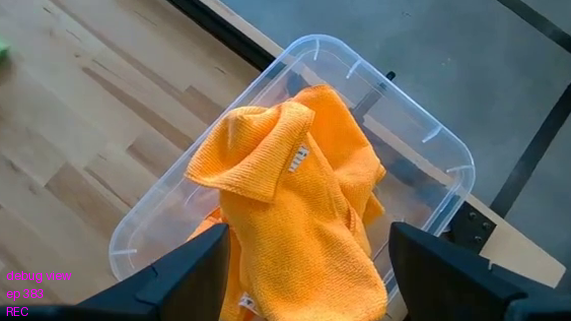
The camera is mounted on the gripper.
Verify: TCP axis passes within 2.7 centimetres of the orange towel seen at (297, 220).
No
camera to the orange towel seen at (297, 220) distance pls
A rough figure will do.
Approx. 26 centimetres
